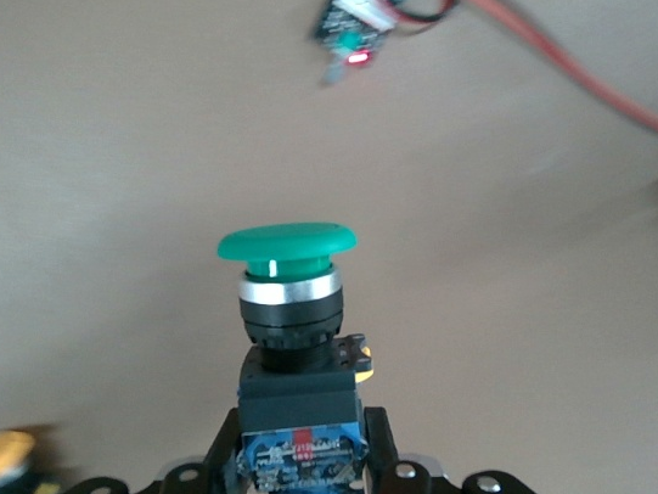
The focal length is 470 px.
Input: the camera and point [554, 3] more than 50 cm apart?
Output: no
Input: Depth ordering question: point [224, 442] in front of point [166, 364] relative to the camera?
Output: yes
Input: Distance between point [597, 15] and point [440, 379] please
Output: ~23.7 cm
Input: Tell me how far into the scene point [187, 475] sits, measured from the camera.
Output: ~11.5 cm
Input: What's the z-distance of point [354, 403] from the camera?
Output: ~12.5 cm
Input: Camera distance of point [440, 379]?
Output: ~31.6 cm
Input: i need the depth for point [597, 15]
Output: ~25.9 cm
